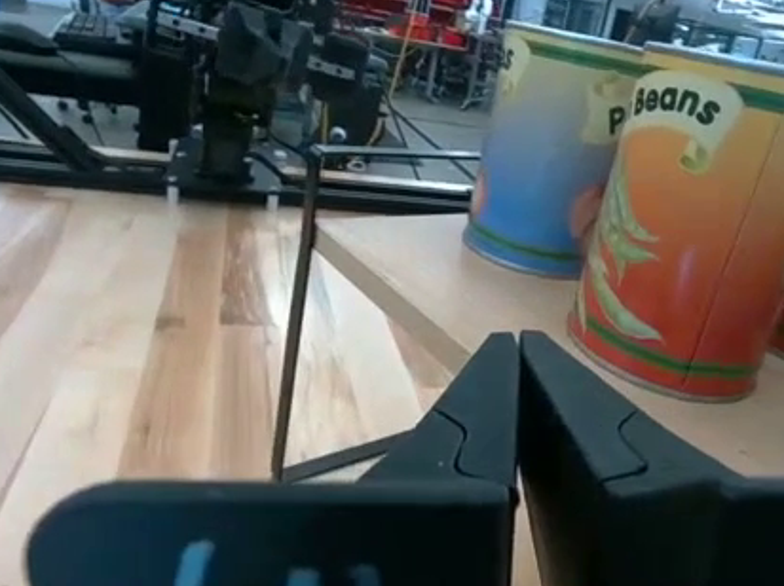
1. How much should the claw move across and up or down to aim at the orange can at (735, 145)? I need it in meters.
right 0.062 meters; up 0.027 meters
2. Tell me the along-axis distance from the gripper's tips to the orange can at (735, 145). I need it in meters.
0.066 meters
